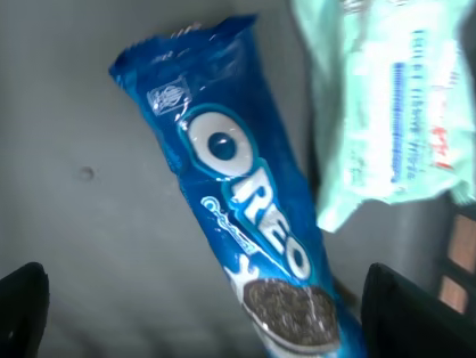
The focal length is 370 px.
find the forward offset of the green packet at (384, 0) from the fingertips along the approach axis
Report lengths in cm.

Still 8.2 centimetres.

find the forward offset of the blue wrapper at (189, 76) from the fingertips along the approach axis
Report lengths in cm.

Still 6.7 centimetres.

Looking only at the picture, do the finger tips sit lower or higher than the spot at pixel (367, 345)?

In the picture, the finger tips appear higher than the spot at pixel (367, 345).

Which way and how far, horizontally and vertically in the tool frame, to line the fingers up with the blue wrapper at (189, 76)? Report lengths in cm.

Move 0.3 centimetres left and 3.7 centimetres up.

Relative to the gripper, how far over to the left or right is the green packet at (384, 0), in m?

Estimate: 0.072 metres right.

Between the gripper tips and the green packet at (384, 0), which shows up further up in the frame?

The green packet at (384, 0) is further up in the frame.

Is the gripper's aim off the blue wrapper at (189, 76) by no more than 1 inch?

No

